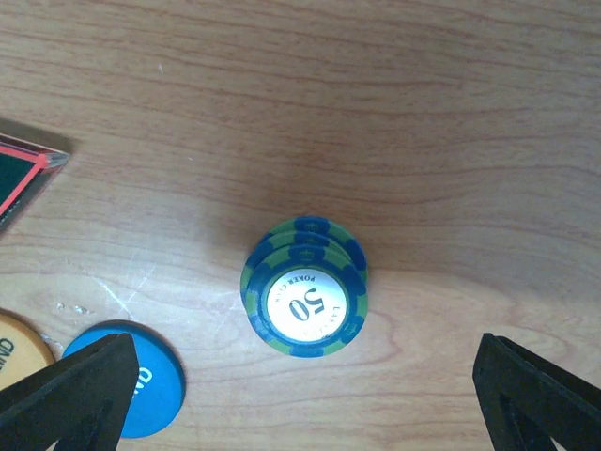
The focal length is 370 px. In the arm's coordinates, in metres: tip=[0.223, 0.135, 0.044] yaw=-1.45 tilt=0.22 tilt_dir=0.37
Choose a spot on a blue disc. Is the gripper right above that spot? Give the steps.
Blue disc: at (160, 394)
Where the gripper would land: (310, 310)
Gap right in the picture ≈ -0.057 m
Gap up in the picture ≈ -0.040 m
Picture right, in the arm's axes = (cos(yaw), sin(yaw)) = (cos(-1.45), sin(-1.45)) = (0.121, -0.993)
Picture up, in the arm's axes = (-sin(yaw), cos(yaw)) = (0.993, 0.121)
Move = gap right × picture right + gap up × picture up = -0.057 × (0.121, -0.993) + (-0.040) × (0.993, 0.121) = (-0.047, 0.052) m
Target = tip + move = (0.223, 0.135) + (-0.047, 0.052) = (0.176, 0.187) m
Distance to move = √((-0.047)² + 0.052²) = 0.070 m
Lined up (within 0.02 m)? 0.070 ≥ 0.02, so no
